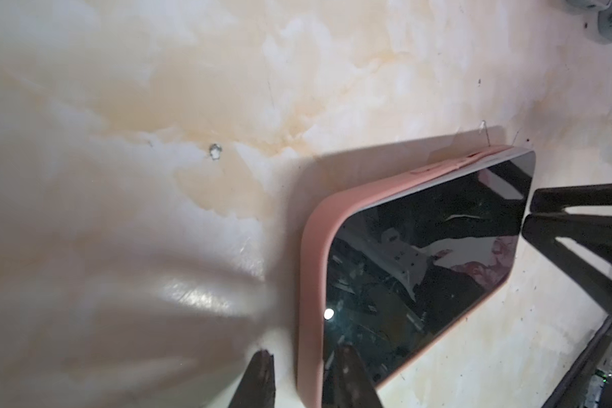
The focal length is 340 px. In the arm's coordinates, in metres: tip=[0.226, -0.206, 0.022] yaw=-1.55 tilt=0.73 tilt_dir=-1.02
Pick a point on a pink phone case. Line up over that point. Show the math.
Pink phone case: pixel (315, 286)
Spot straight below the gripper: (270, 347)
Offset right in the picture ≈ 0.009 m
Offset up in the picture ≈ 0.019 m
Picture right, in the arm's axes = (cos(yaw), sin(yaw)) = (cos(-1.55), sin(-1.55)) = (0.021, -1.000)
Picture up, in the arm's axes = (-sin(yaw), cos(yaw)) = (1.000, 0.021)
Move = offset right × picture right + offset up × picture up = 0.009 × (0.021, -1.000) + 0.019 × (1.000, 0.021) = (0.019, -0.009) m
Target = tip + move = (0.226, -0.206) + (0.019, -0.009) = (0.245, -0.215) m
Length of the move = √(0.019² + (-0.009)²) = 0.021 m
Lined up before moving (within 0.02 m)? 0.021 ≥ 0.02, so no
